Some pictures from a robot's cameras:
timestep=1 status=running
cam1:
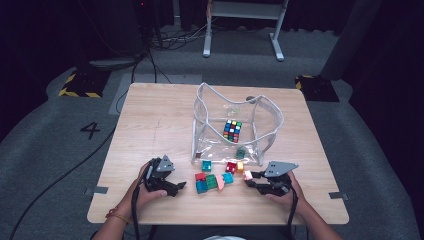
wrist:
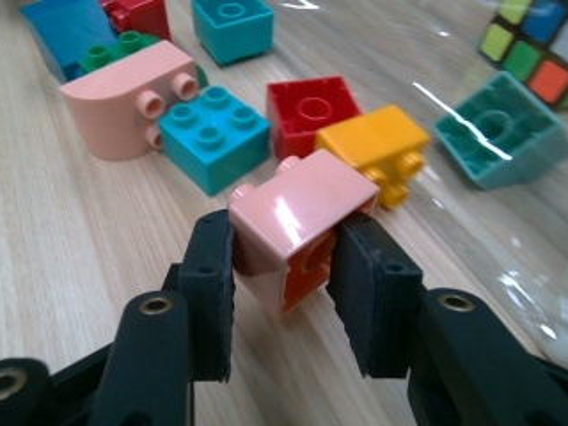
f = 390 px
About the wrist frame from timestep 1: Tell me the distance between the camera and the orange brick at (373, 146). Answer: about 12.5 cm
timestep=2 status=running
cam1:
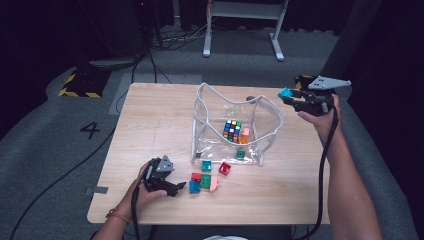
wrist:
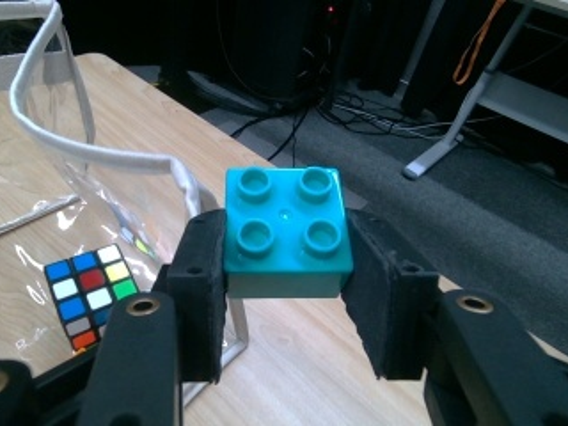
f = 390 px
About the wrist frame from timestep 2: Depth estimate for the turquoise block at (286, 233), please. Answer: about 9.8 cm
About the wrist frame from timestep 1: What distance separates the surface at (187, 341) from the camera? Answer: about 5.8 cm
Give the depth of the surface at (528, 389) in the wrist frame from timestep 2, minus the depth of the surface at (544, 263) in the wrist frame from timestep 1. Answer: -9.0 cm
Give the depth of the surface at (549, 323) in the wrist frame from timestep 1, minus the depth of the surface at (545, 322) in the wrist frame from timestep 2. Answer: -114.6 cm
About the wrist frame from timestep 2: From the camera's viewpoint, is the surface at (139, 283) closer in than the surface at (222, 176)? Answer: yes
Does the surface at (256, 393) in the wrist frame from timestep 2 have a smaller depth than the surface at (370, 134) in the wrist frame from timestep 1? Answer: no
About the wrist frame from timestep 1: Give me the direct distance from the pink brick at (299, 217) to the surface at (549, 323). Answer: about 9.7 cm
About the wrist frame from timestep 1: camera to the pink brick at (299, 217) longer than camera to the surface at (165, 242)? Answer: no
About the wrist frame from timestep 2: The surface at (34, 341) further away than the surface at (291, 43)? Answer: no
